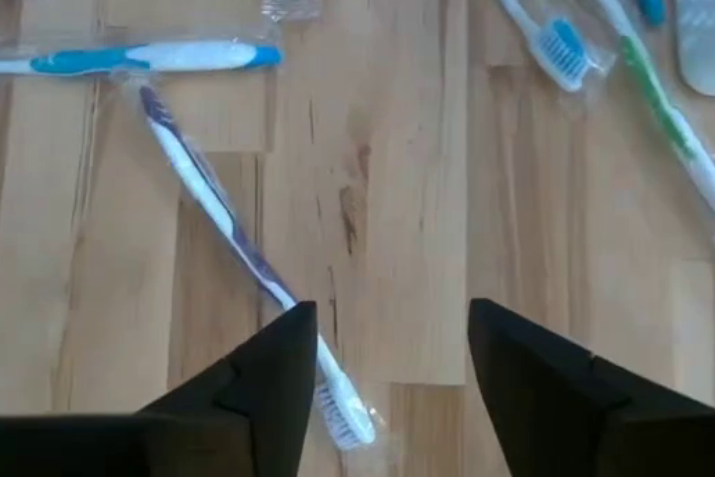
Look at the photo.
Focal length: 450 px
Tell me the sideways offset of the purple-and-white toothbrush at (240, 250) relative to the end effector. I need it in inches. 2.5 inches to the left
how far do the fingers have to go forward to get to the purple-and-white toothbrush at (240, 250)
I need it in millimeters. 88 millimeters
